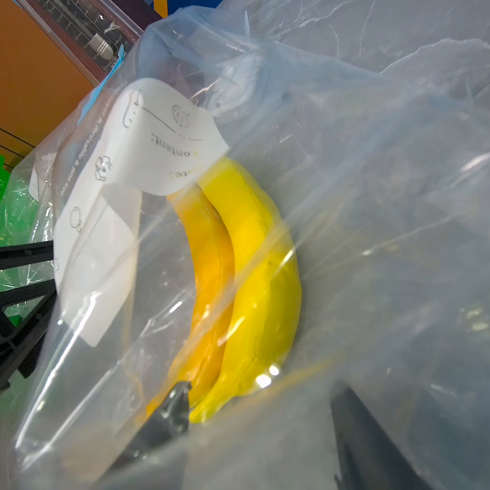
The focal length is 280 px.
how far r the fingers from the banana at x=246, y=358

It measures 34 mm.

